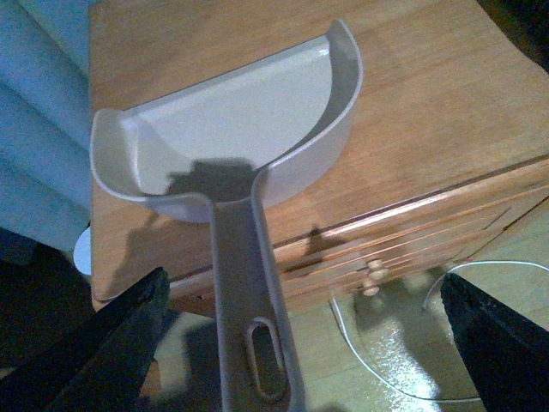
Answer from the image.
depth of pixel [210, 87] - 32.8 centimetres
estimated depth of pixel [264, 72] - 32.3 centimetres
range to pixel [155, 333] - 9.3 centimetres
depth to pixel [392, 66] - 29.2 centimetres
pixel [41, 158] distance to camera - 56.9 centimetres
farther one between pixel [427, 121] and pixel [39, 124] - Pixel [39, 124]
